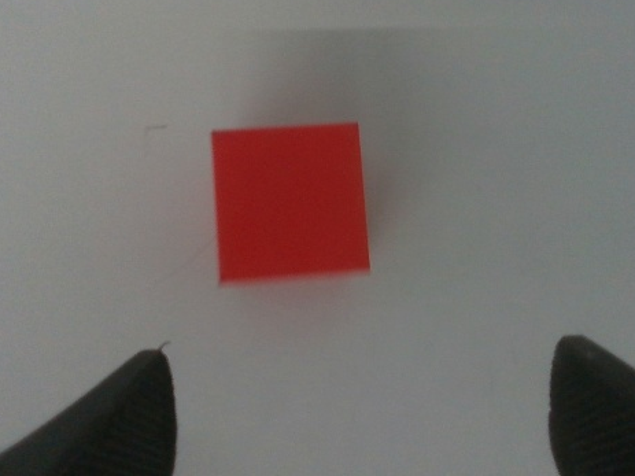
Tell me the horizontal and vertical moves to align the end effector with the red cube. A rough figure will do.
2 centimetres to the left and 1 centimetre up
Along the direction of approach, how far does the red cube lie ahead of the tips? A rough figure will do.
Approximately 10 centimetres
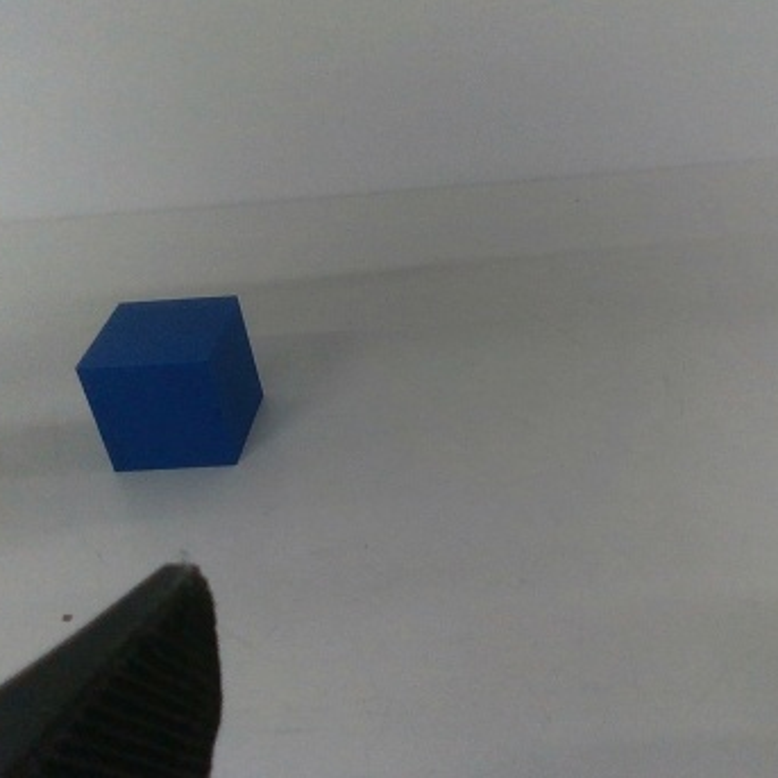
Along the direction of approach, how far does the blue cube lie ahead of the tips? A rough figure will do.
Approximately 27 centimetres
